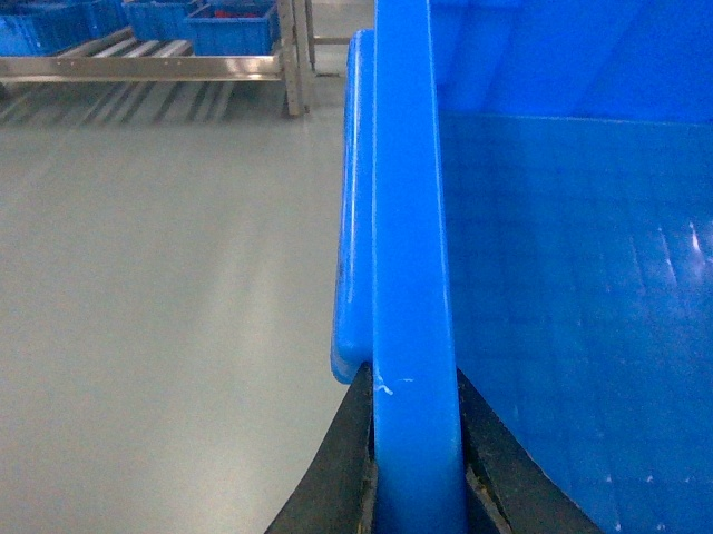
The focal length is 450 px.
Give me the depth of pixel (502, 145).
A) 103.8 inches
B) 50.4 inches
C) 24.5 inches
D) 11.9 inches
D
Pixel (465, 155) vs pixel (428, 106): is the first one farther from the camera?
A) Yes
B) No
A
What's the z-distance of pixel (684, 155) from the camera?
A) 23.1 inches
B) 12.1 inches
B
